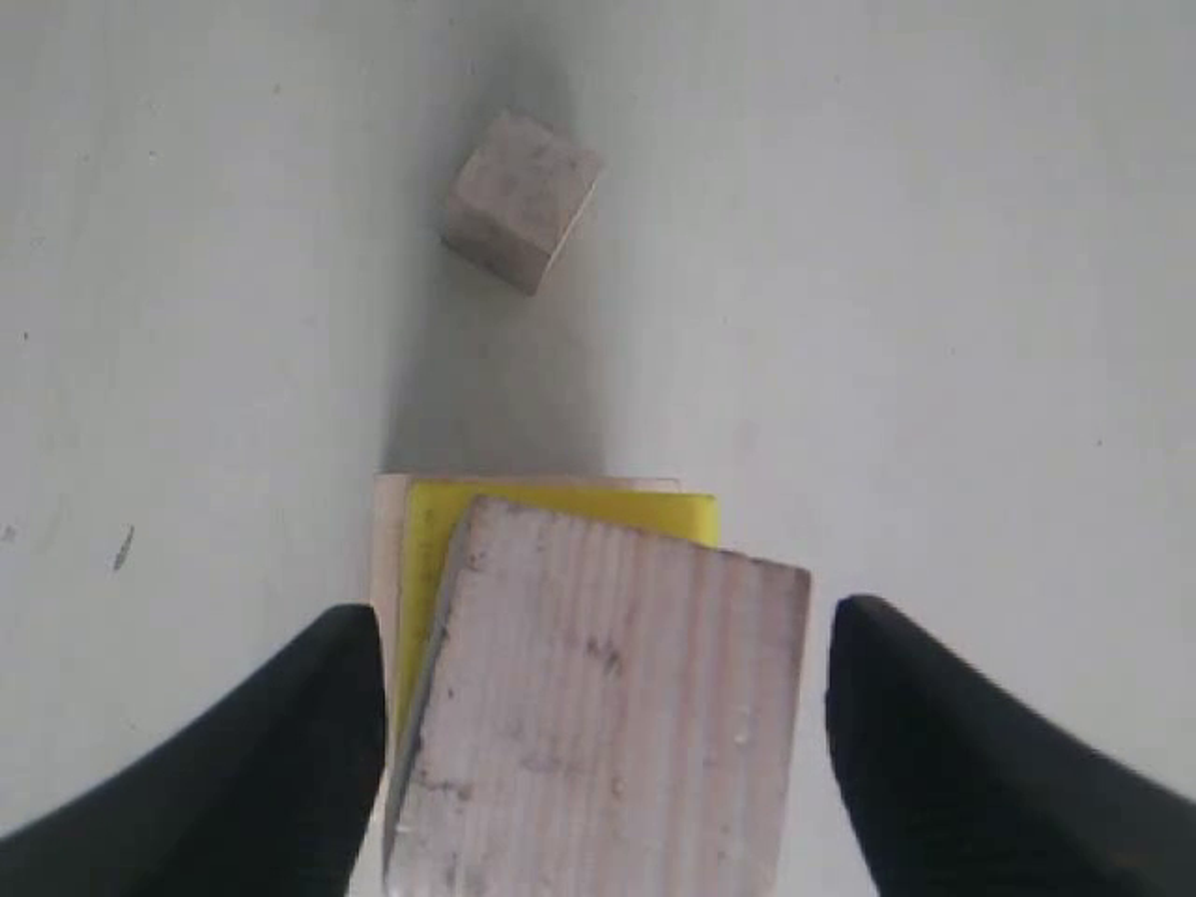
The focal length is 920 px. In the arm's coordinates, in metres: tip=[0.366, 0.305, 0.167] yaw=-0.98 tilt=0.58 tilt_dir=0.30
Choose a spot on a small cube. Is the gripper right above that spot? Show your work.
Small cube: pixel (526, 185)
Where the gripper would land: (478, 623)
Offset right in the image ~ 0.007 m
Offset up in the image ~ 0.142 m
Image right, in the arm's axes = (cos(yaw), sin(yaw)) = (cos(-0.98), sin(-0.98)) = (0.557, -0.830)
Image up, in the arm's axes = (-sin(yaw), cos(yaw)) = (0.830, 0.557)
Move = offset right * image right + offset up * image up = 0.007 * (0.557, -0.830) + 0.142 * (0.830, 0.557) = (0.122, 0.073) m
Goal = tip + move = (0.366, 0.305) + (0.122, 0.073) = (0.488, 0.378) m
Length of the move = sqrt(0.122**2 + 0.073**2) = 0.142 m
Lined up (within 0.02 m)? 0.142 >= 0.02, so no
